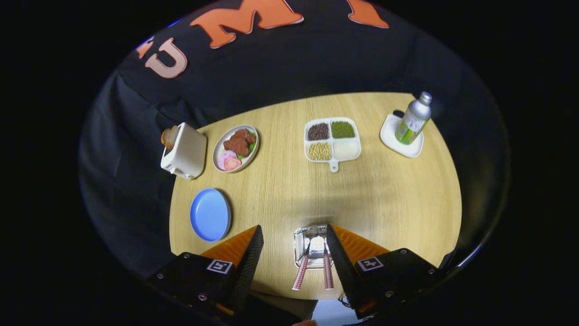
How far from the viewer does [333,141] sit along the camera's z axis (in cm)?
42.2

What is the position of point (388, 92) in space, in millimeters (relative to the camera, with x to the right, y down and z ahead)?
(417, -384, 459)

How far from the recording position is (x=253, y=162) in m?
0.483

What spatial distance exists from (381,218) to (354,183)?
0.414 feet

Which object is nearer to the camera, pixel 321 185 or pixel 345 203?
pixel 345 203

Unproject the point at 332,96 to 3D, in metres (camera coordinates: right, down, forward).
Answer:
(0.162, -0.340, 0.523)

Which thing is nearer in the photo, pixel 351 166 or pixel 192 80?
pixel 351 166

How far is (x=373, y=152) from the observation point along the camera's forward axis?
37.7 cm

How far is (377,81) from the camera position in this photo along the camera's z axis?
1.404ft

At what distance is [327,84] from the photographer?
1.618 ft

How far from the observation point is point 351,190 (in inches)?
13.89

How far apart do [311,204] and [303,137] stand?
24.3 cm

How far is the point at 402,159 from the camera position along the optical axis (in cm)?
34.0

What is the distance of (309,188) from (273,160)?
0.153m

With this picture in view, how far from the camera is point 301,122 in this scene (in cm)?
50.4

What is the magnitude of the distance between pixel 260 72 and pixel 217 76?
0.624 ft

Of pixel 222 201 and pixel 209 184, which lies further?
pixel 209 184

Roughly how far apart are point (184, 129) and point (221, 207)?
1.321ft

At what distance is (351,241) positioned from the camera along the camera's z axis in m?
0.100

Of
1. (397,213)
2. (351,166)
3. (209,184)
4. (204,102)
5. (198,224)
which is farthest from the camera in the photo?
(204,102)

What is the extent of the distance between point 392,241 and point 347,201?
17.8 cm

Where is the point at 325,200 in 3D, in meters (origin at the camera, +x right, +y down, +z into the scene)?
(0.083, 0.091, 0.361)

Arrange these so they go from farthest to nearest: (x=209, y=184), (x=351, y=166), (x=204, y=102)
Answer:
(x=204, y=102) > (x=209, y=184) > (x=351, y=166)
